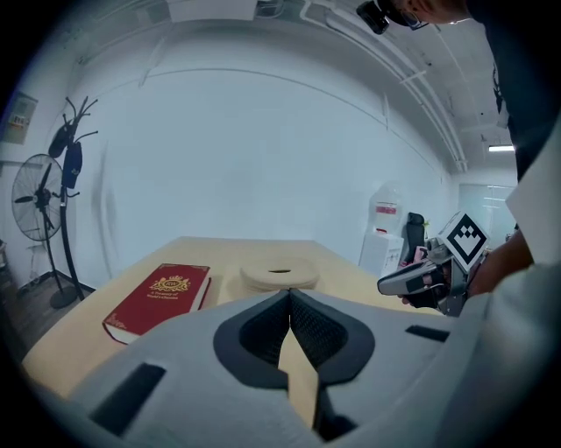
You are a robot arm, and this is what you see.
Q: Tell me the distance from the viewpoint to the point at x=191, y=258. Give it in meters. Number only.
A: 0.50
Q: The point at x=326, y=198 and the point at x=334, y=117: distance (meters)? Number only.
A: 0.76
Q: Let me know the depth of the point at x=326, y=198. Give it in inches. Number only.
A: 41
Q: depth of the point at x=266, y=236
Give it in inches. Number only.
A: 37
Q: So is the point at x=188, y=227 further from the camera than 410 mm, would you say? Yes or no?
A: yes
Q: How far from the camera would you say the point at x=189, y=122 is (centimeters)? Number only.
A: 67
